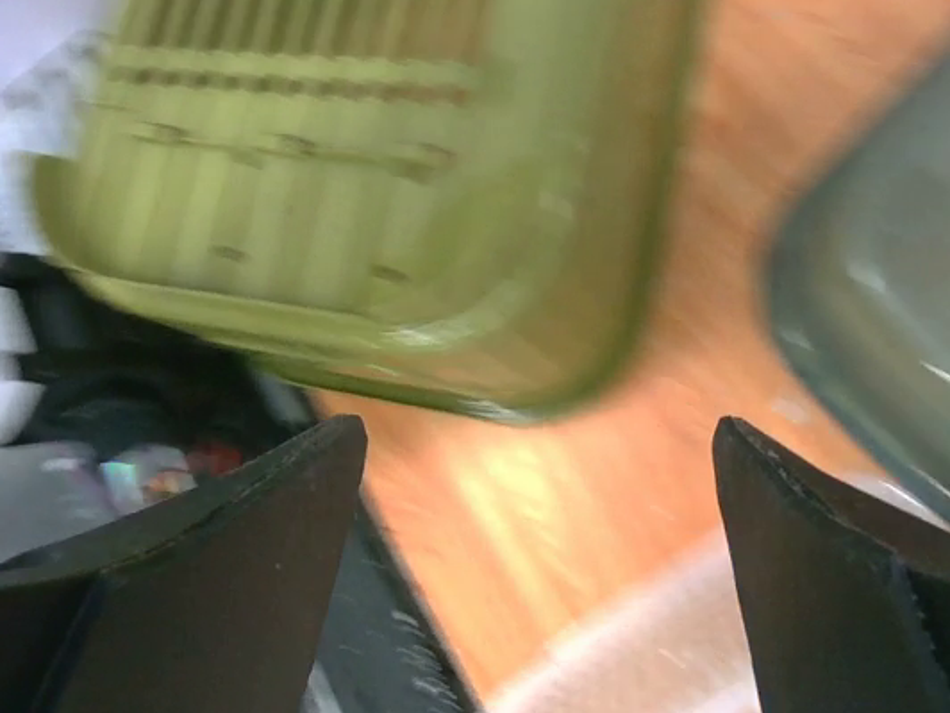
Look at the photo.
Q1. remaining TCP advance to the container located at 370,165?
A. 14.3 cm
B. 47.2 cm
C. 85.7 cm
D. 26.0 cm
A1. A

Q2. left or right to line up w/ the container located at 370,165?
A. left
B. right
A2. A

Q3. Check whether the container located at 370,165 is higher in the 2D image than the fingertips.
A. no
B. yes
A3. B

